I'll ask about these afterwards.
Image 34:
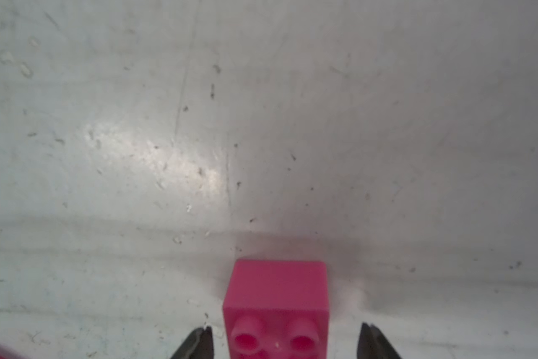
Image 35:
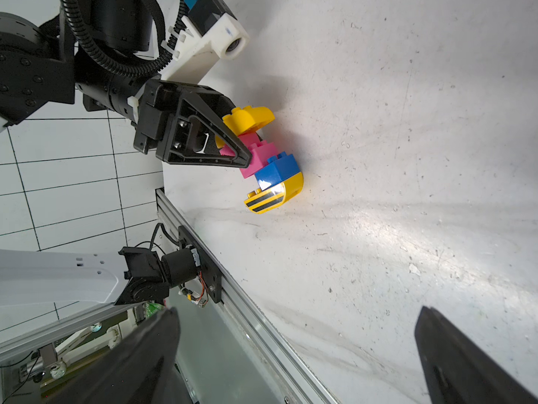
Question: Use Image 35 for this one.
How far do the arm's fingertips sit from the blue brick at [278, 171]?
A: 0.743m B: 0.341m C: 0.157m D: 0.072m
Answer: C

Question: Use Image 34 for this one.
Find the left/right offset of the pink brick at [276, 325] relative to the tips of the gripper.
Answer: 0.003m to the left

